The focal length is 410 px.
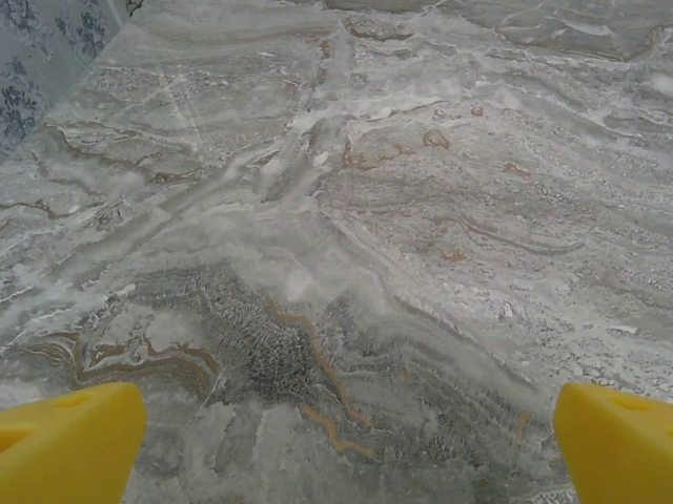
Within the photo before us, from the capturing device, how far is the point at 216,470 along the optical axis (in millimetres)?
132

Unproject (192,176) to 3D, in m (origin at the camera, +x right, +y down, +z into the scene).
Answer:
(-0.077, -0.039, 0.212)

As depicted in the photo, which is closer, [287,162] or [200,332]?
[200,332]

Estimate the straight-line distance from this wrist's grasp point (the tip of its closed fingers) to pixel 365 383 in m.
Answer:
0.054

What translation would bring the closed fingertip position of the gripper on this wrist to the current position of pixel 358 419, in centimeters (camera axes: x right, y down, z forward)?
(0.4, 2.1, 4.5)

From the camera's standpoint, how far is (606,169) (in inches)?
7.78

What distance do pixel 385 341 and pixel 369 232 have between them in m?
0.052

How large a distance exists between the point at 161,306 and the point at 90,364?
1.29 inches

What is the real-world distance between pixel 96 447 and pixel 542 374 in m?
0.134

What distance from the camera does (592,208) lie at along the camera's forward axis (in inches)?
7.26

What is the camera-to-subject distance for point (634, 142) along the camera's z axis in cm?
20.7

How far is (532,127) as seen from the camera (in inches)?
8.60

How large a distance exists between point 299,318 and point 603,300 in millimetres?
118

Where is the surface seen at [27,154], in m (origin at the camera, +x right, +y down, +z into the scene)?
(-0.178, -0.056, 0.231)

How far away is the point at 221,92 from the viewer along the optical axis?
0.255 meters

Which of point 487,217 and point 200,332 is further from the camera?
point 487,217

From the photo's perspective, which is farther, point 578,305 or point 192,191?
point 192,191

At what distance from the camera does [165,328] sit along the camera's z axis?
0.163 metres

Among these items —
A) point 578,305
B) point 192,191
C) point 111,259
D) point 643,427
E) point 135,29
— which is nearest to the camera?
point 643,427

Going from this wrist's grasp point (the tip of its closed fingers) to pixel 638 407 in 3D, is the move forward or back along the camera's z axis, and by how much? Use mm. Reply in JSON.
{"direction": "back", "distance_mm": 17}

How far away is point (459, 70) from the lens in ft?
0.829

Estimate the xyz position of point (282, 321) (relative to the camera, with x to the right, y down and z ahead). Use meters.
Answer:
(-0.023, 0.027, 0.161)

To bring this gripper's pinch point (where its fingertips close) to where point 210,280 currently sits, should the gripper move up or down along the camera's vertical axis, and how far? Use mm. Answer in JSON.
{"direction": "up", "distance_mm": 23}

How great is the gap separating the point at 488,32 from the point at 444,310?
0.715ft

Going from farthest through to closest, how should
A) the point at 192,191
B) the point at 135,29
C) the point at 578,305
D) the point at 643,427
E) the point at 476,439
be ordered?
1. the point at 135,29
2. the point at 192,191
3. the point at 578,305
4. the point at 476,439
5. the point at 643,427

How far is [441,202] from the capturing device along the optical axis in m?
0.192
